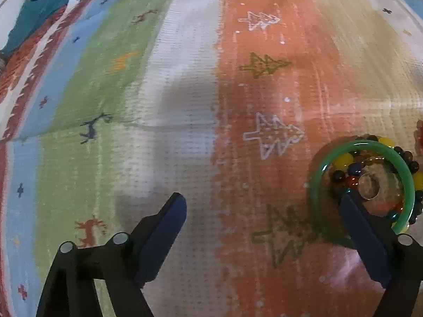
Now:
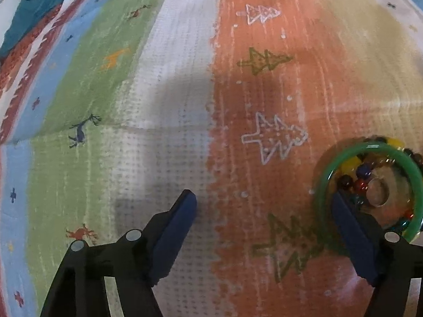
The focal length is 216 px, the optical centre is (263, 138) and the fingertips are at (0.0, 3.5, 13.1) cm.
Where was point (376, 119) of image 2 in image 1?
[368, 120]
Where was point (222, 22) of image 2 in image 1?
[225, 28]
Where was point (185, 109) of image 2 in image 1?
[191, 109]
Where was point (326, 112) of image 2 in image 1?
[321, 113]
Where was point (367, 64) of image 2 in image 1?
[361, 68]
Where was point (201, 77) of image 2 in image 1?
[206, 80]
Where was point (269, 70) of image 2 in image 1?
[269, 74]
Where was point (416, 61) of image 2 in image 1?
[408, 64]
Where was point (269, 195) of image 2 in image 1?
[268, 187]
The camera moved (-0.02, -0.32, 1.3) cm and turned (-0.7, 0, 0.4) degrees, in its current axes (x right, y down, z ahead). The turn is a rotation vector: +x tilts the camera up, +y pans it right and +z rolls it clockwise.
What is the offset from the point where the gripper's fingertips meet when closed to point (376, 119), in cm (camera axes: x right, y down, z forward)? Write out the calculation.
Match in image 1: (368, 120)
Lens distortion: too large to triangulate
Estimated depth ≈ 14.0 cm
Right of the camera ≈ 8.2 cm
Down from the camera ≈ -1.3 cm
From the fingertips = (right, down, depth) - fingertips = (8.2, -1.3, 14.0) - (0.0, 3.5, 13.1) = (8.2, -4.8, 0.9) cm
Is that point where the fingertips would close? no
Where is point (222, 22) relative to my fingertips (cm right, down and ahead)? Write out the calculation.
Match in image 1: (225, 28)
Lens distortion: too large to triangulate
Estimated depth ≈ 17.6 cm
Right of the camera ≈ -3.8 cm
Down from the camera ≈ -10.7 cm
From the fingertips = (right, down, depth) - fingertips = (-3.8, -10.7, 17.6) - (0.0, 3.5, 13.1) = (-3.8, -14.2, 4.5) cm
Is that point where the fingertips would close? no
